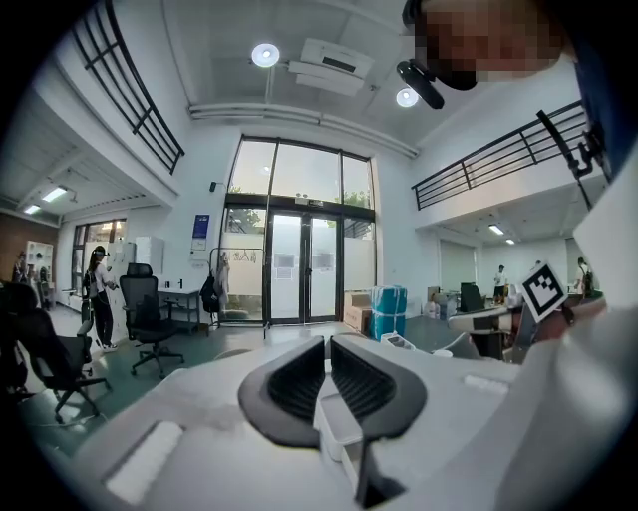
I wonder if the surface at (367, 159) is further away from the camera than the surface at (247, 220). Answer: Yes.
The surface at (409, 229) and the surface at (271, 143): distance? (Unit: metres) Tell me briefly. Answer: approx 3.94 m
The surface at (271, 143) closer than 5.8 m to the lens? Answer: Yes.
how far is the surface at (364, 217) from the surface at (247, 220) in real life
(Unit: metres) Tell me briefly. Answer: It comes to 2.52 m.
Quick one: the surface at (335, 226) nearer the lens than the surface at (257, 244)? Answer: No.
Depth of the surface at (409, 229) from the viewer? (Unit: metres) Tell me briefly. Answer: It's about 3.42 m away.
